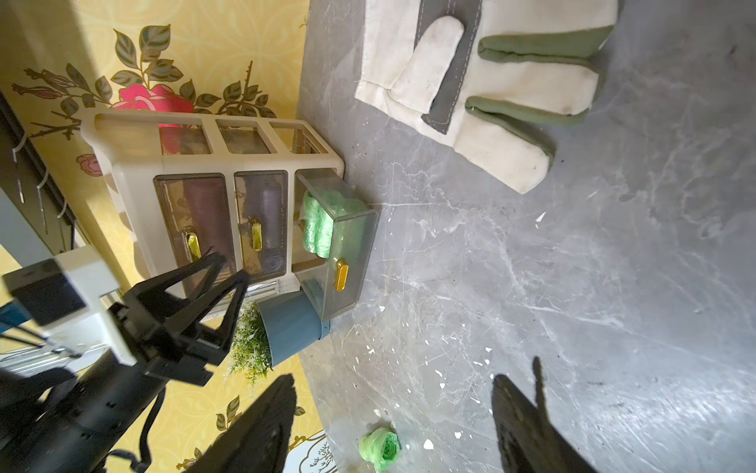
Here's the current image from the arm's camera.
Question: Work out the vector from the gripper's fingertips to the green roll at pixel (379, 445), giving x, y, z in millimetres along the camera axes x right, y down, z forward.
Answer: [-12, 256, 325]

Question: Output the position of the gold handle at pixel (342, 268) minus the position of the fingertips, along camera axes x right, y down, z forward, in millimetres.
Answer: [-58, -12, 260]

